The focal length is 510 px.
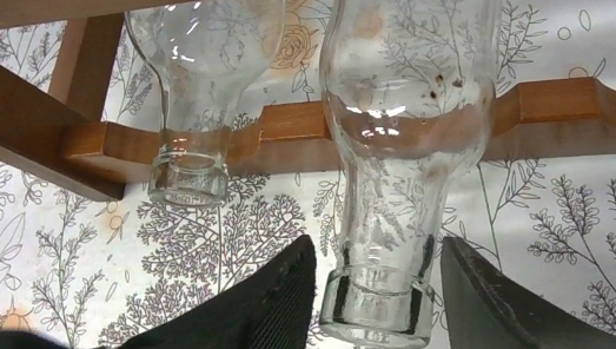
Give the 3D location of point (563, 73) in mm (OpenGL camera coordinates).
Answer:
(111, 44, -208)

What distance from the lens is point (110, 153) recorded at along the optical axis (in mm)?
224

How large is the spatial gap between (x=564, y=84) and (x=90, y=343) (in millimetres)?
225

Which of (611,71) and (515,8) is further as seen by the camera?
(515,8)

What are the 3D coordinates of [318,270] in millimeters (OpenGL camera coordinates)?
(5, -40, -215)

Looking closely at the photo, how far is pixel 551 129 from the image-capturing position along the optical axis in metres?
0.168

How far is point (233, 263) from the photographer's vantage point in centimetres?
23.0

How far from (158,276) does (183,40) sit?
0.344 ft

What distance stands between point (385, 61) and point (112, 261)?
0.174 m

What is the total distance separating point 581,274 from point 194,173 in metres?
0.152

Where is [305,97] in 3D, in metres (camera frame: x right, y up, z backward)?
(0.000, 0.037, -0.248)

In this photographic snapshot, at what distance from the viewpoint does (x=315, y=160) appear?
21.5cm

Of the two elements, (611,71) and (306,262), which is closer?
(306,262)

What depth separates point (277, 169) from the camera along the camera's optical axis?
0.228 metres

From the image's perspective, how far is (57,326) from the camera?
0.250 m

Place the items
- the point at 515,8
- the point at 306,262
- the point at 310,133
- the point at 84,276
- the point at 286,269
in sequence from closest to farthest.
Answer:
1. the point at 286,269
2. the point at 306,262
3. the point at 310,133
4. the point at 515,8
5. the point at 84,276

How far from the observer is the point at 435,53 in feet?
0.452

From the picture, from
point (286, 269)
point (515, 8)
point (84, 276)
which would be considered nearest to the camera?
point (286, 269)

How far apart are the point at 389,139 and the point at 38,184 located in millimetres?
217

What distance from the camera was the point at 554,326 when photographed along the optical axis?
78 millimetres

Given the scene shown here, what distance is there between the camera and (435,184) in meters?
0.143

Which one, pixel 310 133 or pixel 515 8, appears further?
pixel 515 8

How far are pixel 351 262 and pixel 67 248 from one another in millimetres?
175
